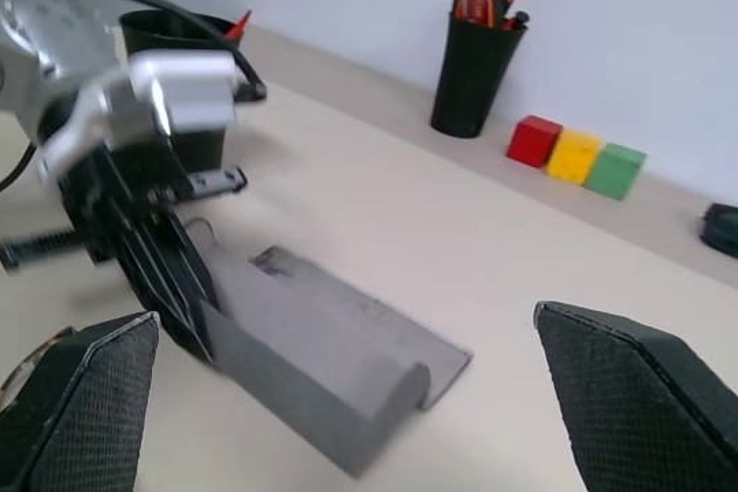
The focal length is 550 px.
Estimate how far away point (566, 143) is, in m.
0.534
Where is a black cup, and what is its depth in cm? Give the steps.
Position in the image: (471, 106)
Opposite edges: (441, 72), (500, 84)
Size in the image = √((500 − 441)² + (84 − 72)²) = 60 px
Actual size ≈ 6.3 cm
Distance = focal length × actual size / size in the image = 550 × 6.3 / 60 = 57.8 cm
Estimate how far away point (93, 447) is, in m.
0.072
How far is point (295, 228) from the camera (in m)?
0.390
